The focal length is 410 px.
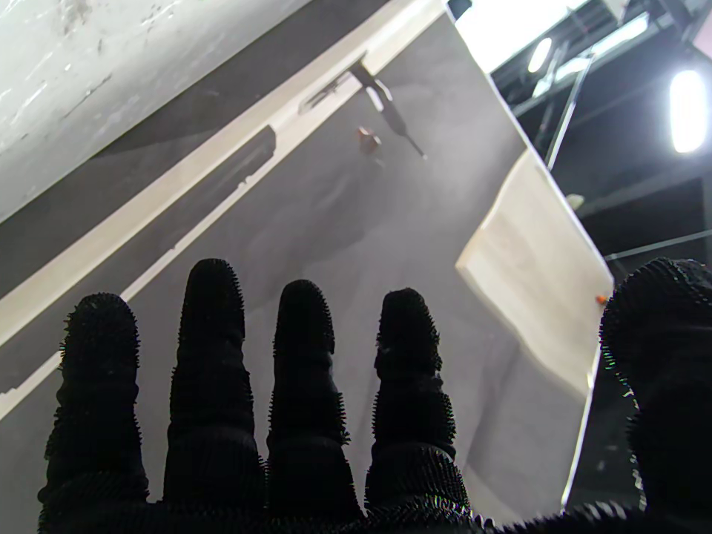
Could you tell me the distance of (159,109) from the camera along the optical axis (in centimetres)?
59.7

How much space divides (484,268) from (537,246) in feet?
0.777

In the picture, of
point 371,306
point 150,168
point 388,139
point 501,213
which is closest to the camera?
point 150,168

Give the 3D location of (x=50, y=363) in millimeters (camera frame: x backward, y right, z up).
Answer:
(-439, -365, -116)

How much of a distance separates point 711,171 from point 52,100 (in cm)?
430.1

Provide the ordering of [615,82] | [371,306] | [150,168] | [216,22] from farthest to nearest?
[615,82]
[371,306]
[150,168]
[216,22]

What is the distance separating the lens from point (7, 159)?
34.5cm

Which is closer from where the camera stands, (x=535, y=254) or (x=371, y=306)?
(x=371, y=306)

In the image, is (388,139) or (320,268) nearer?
(320,268)

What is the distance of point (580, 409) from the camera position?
1099 millimetres

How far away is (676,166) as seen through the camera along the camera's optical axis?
11.352 ft

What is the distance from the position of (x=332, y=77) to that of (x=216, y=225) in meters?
0.418

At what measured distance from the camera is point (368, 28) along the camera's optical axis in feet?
3.004

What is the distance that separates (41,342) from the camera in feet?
1.437

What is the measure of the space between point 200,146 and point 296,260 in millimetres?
243

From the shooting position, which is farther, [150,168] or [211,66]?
[211,66]

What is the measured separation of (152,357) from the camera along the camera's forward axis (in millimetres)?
518

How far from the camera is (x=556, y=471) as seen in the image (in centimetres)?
98.1

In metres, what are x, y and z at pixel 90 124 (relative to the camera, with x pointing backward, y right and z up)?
(-0.436, -0.308, 0.166)

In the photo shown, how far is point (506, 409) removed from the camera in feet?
3.036

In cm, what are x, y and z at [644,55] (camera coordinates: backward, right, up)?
(-354.3, 228.8, 169.0)

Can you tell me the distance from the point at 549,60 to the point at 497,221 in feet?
11.193

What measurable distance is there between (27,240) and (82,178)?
11.1cm
